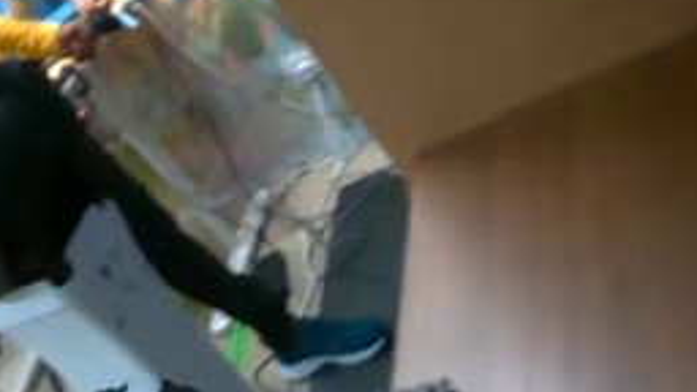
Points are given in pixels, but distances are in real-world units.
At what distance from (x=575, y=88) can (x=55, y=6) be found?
147.9cm

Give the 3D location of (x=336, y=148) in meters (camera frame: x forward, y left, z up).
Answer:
(3.102, 0.052, 0.166)

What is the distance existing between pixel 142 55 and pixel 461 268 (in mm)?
2266

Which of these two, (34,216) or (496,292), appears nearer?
(34,216)

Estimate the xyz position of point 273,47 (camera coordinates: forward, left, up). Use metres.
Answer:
(2.893, 0.247, 0.485)

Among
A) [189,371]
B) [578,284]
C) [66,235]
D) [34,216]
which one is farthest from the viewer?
[578,284]

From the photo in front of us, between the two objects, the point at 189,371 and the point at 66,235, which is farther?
the point at 189,371

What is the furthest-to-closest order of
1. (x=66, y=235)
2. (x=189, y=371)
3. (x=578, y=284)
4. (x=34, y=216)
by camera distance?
(x=578, y=284), (x=189, y=371), (x=66, y=235), (x=34, y=216)

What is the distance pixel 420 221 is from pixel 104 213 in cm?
55.3

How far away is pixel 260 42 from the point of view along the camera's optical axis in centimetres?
287.9

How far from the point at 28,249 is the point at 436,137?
2.289ft

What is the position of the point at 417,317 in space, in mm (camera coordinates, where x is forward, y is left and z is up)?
(804, -54, -103)

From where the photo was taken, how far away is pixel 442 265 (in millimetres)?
837

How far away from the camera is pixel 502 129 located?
0.95 m

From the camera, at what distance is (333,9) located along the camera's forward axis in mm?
904

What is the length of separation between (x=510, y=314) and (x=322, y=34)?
13.57 inches

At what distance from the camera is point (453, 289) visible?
0.81 meters

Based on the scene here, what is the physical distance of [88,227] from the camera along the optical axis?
0.37 meters

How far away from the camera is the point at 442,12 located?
89.5 centimetres

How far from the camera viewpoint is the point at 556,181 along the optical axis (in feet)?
2.75

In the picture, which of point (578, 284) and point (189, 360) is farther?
point (578, 284)

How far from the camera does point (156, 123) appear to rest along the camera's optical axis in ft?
9.92

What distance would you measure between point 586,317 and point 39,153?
0.47 metres
